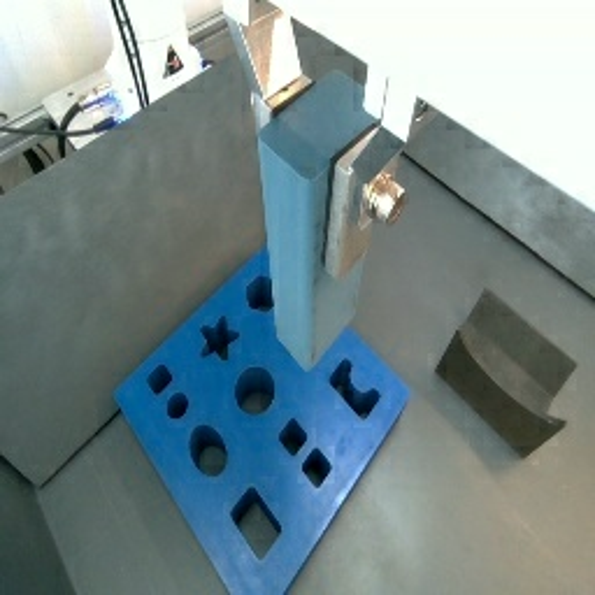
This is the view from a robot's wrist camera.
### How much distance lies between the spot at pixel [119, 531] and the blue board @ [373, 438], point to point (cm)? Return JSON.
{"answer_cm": 27.2}

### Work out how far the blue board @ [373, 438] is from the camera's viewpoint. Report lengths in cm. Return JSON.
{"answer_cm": 37.0}

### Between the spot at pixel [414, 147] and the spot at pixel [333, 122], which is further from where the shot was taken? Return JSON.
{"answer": "spot at pixel [414, 147]"}

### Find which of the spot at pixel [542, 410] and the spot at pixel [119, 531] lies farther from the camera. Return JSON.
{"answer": "spot at pixel [542, 410]"}

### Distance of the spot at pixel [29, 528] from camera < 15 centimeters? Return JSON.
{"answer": false}

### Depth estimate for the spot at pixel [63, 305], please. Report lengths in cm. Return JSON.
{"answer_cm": 38.5}

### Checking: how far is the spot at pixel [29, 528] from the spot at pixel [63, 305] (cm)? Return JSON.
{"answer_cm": 16.6}

